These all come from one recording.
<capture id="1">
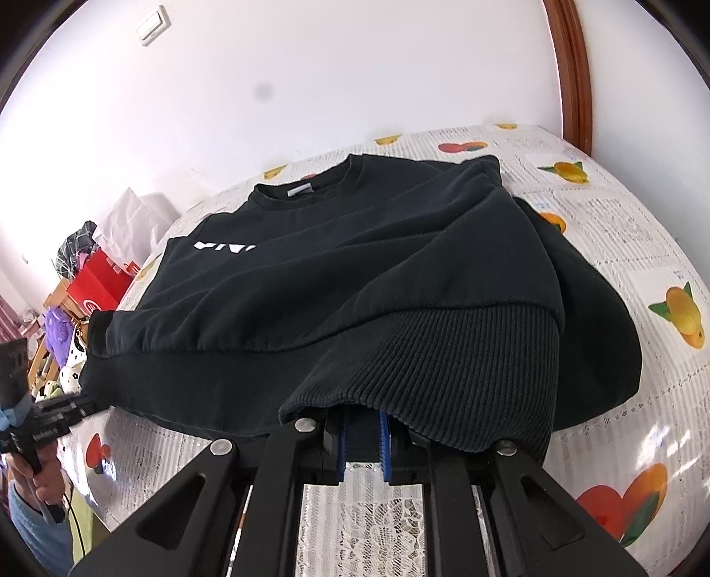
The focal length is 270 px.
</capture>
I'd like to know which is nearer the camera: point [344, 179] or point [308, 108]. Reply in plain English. Of point [344, 179] and point [308, 108], the lower depth value goes to point [344, 179].
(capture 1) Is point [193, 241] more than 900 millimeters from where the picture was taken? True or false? false
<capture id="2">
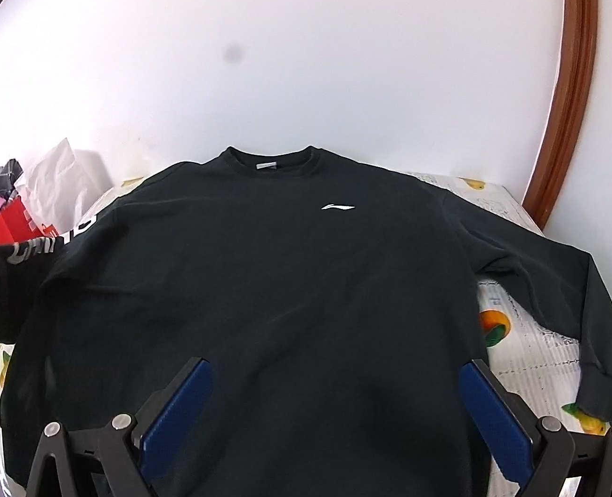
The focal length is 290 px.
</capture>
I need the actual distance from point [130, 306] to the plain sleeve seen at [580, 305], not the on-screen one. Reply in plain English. The distance of point [130, 306] from the plain sleeve seen at [580, 305] is about 569 millimeters.
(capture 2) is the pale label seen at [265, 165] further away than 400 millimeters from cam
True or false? true
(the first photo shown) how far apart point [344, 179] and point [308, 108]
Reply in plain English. A straight line from point [344, 179] to point [308, 108] would be 266 millimeters long.
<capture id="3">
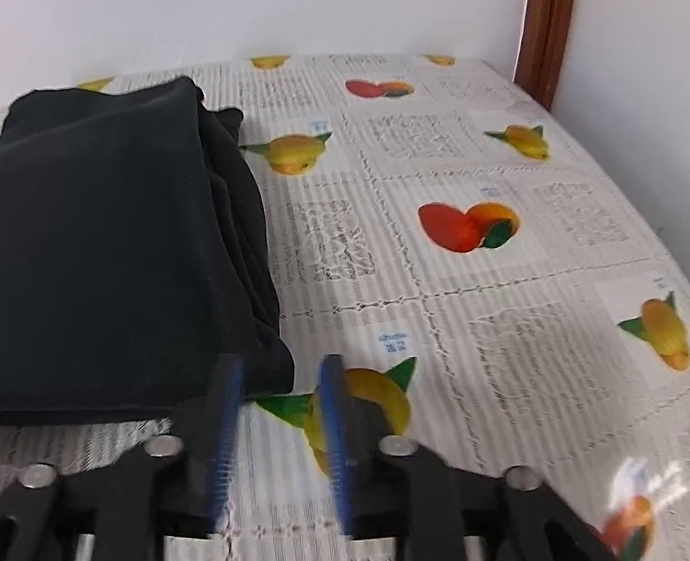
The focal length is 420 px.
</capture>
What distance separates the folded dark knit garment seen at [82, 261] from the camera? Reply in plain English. The folded dark knit garment seen at [82, 261] has a depth from the camera of 177 millimeters.
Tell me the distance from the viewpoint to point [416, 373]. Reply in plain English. Point [416, 373] is at a depth of 226 millimeters.
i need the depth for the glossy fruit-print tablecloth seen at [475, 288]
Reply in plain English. The camera sees the glossy fruit-print tablecloth seen at [475, 288] at a depth of 270 millimeters.
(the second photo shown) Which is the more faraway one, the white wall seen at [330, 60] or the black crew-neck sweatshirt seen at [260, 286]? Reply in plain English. Comparing the black crew-neck sweatshirt seen at [260, 286] and the white wall seen at [330, 60], the more distant object is the white wall.
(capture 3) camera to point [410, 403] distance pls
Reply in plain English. The camera is separated from point [410, 403] by 214 millimeters.
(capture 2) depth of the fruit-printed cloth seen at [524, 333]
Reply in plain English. In camera coordinates, the fruit-printed cloth seen at [524, 333] has a depth of 248 millimeters.
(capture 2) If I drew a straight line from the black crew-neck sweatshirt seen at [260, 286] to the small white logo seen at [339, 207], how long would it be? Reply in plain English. The Euclidean distance from the black crew-neck sweatshirt seen at [260, 286] to the small white logo seen at [339, 207] measures 184 millimeters.
